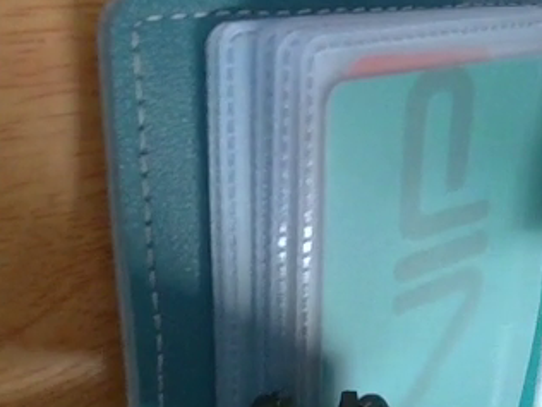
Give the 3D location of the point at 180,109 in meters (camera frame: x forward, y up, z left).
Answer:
(0.080, 0.011, 0.011)

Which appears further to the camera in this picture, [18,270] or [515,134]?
[515,134]

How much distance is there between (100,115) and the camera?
81mm

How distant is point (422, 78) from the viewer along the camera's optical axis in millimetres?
89

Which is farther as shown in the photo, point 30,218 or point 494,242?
point 494,242

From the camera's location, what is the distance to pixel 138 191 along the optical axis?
0.08 metres

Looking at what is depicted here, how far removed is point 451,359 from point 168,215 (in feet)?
0.19

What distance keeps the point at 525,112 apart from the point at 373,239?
35mm

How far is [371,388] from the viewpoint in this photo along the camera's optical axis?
0.333ft

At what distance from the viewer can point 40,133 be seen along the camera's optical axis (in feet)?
0.25

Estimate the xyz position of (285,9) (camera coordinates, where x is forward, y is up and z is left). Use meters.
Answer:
(0.086, 0.025, -0.002)

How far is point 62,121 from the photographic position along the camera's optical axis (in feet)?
0.26

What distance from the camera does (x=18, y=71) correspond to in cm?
7.4

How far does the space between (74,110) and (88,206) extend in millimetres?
12

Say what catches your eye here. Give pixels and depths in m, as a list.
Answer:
- teal card [458, 251]: 0.104 m

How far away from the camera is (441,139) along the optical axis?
95mm
